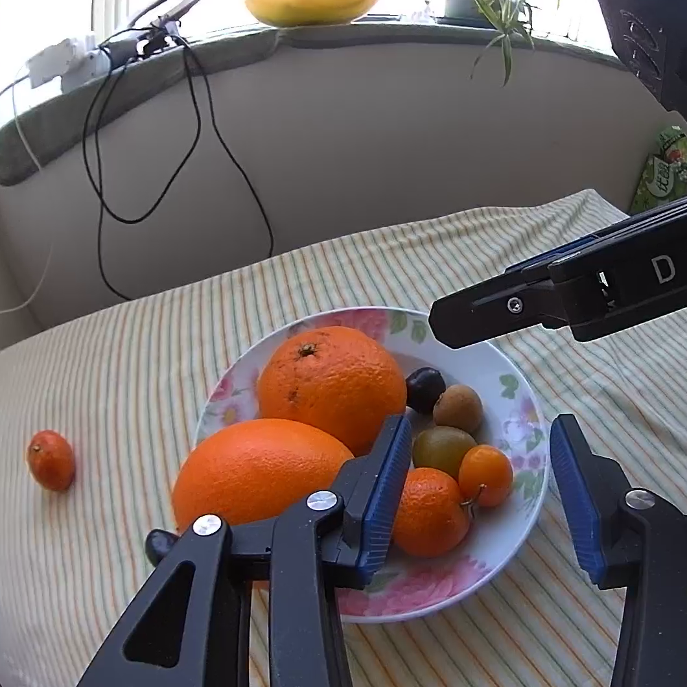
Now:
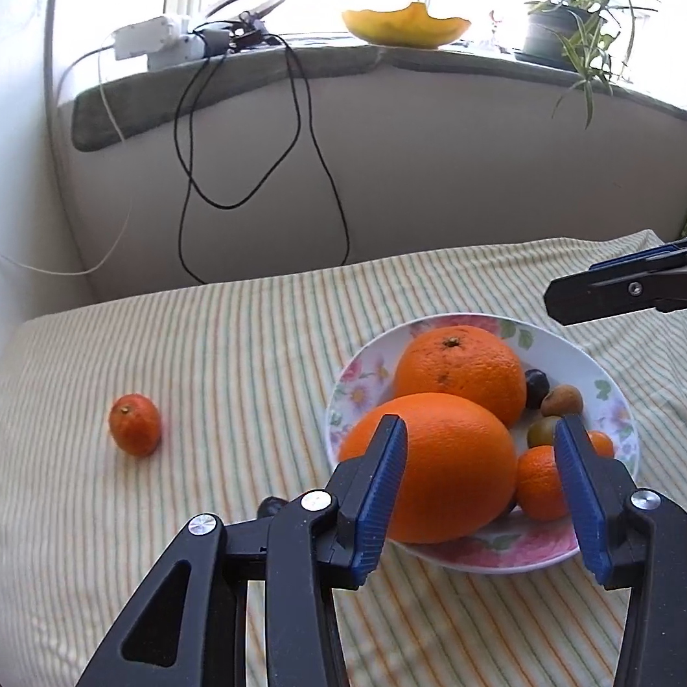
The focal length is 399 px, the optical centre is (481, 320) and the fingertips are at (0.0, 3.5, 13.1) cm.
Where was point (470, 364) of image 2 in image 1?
[322, 376]
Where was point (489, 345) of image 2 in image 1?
[348, 349]
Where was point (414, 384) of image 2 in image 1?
[266, 402]
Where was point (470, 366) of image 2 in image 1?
[321, 379]
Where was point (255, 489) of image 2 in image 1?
[150, 518]
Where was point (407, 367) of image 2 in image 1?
[265, 382]
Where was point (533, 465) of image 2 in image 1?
[408, 493]
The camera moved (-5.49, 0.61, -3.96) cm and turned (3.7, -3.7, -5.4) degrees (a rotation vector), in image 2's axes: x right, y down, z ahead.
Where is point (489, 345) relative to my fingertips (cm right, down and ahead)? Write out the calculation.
Same point in image 1: (348, 349)
Lens distortion: small
Corrected for the turn = (348, 349) rotated by (-3.7, 3.7, 5.4) degrees = (372, 363)
Parallax in x = 372 − 489 = -117 px
Pixels from centre = 372 − 481 = -109 px
Depth = (focal length × move right − pixels from centre × move ahead) / parallax = (399 × (-5.49) − (-109) × (-3.96)) / (-117) = (-2190.51 − 431.64) / (-117) = -2622.15 / (-117) = 22.4 cm
Right of the camera = (x − centre x) × depth / focal length = (489 − 481) × 22.4 / 399 = 0.4 cm
Down from the camera = (y − centre y) × depth / focal length = (345 − 320) × 22.4 / 399 = 1.4 cm
Offset = (right, down, depth) − fingertips = (0.4, 1.4, 22.4) − (0.0, 3.5, 13.1) = (0.4, -2.1, 9.3) cm
If I closed now, would that point be between the fingertips? no
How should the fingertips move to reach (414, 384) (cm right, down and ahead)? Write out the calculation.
Same point in image 1: (266, 402)
Lens distortion: too large to triangulate
Estimated depth ≈ 20.3 cm
Right of the camera = (x − centre x) × depth / focal length = (414 − 481) × 20.3 / 399 = -3.4 cm
Down from the camera = (y − centre y) × depth / focal length = (384 − 320) × 20.3 / 399 = 3.3 cm
Offset = (right, down, depth) − fingertips = (-3.4, 3.3, 20.3) − (0.0, 3.5, 13.1) = (-3.4, -0.2, 7.2) cm
If I closed now, would that point be between the fingertips? no
